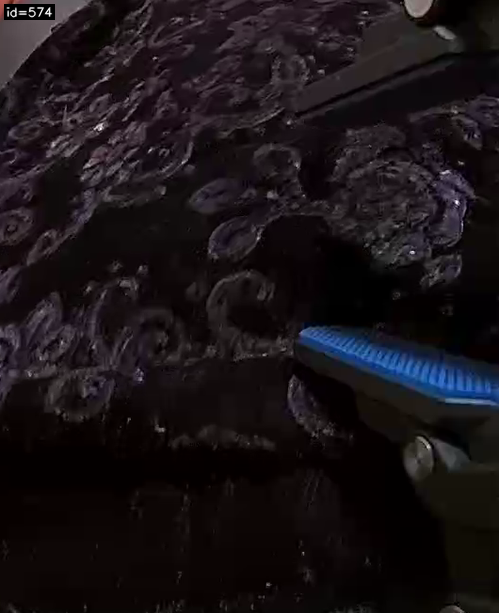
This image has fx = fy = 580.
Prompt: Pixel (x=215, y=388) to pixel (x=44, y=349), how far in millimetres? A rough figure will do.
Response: approximately 54 millimetres

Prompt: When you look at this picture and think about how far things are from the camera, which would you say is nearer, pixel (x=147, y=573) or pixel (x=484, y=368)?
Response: pixel (x=484, y=368)

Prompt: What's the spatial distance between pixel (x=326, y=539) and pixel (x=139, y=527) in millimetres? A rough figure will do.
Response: approximately 46 millimetres

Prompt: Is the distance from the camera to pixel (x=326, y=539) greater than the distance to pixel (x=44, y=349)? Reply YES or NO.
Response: NO

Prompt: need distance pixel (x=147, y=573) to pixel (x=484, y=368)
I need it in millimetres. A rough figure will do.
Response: approximately 92 millimetres

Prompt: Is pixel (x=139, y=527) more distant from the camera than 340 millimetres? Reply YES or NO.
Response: NO

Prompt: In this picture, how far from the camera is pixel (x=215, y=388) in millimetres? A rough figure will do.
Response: approximately 131 millimetres

